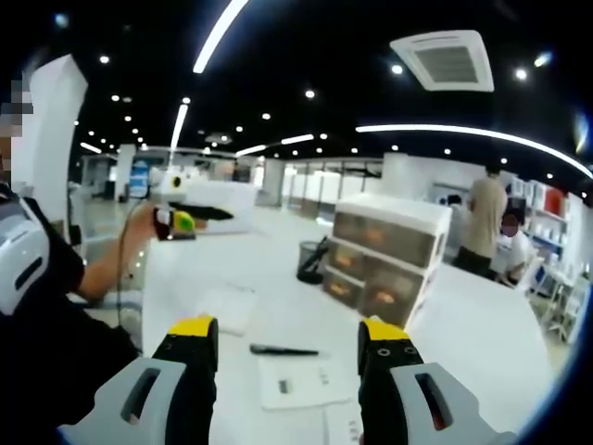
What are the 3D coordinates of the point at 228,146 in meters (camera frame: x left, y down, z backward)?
(1.685, -2.248, -4.755)

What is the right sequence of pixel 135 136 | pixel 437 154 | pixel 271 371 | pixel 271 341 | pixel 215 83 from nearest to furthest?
pixel 271 371, pixel 271 341, pixel 215 83, pixel 437 154, pixel 135 136

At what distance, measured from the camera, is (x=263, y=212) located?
172.4 centimetres

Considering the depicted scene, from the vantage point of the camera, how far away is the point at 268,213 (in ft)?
5.609

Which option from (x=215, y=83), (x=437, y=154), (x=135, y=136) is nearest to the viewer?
(x=215, y=83)

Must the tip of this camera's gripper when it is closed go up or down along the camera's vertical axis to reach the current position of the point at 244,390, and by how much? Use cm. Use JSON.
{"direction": "down", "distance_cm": 14.0}

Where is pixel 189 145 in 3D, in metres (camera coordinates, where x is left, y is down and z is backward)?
(2.878, -2.398, -4.664)

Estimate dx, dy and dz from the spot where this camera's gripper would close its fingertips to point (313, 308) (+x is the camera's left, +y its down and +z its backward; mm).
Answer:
(-35, 108, -257)

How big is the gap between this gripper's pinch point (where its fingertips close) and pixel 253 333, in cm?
21.1

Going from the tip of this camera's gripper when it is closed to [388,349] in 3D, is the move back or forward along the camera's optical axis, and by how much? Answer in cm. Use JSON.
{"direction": "back", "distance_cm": 5.9}

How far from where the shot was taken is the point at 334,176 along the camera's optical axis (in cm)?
486.1

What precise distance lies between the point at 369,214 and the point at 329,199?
4.744 metres

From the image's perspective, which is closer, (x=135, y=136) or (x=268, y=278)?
(x=268, y=278)

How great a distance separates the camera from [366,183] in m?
4.777

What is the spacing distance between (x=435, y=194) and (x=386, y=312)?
4943 mm

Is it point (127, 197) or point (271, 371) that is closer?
point (271, 371)

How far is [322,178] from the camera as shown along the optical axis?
4.889m

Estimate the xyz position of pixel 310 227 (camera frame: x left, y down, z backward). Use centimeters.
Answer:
(-12.7, -1.5, -128.0)

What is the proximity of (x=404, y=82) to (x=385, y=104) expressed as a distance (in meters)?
0.765

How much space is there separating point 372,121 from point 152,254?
13.597 feet

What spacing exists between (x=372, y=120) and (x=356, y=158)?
60.78 inches

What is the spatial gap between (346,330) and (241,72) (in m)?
3.302

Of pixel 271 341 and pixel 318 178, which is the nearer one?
pixel 271 341

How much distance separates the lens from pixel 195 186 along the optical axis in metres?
0.720

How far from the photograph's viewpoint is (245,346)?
0.836 feet

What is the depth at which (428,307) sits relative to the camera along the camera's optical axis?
388 mm

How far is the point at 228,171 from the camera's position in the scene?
4.863 m
